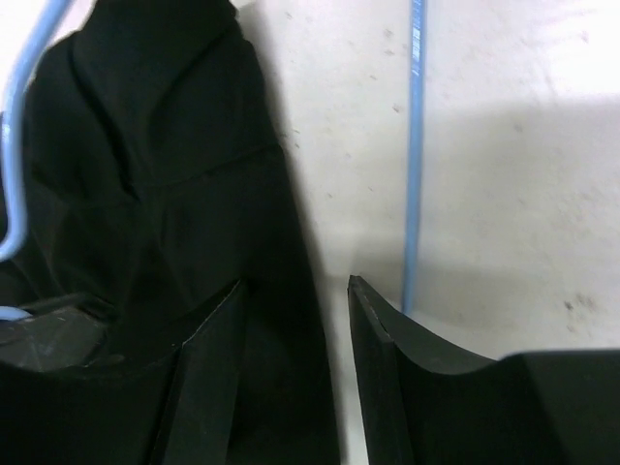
**Is the black cloth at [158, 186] leftward or rightward of the gripper?**
Left

**How far in front of the end effector tip, along its axis, is the black cloth?**
3.4 centimeters

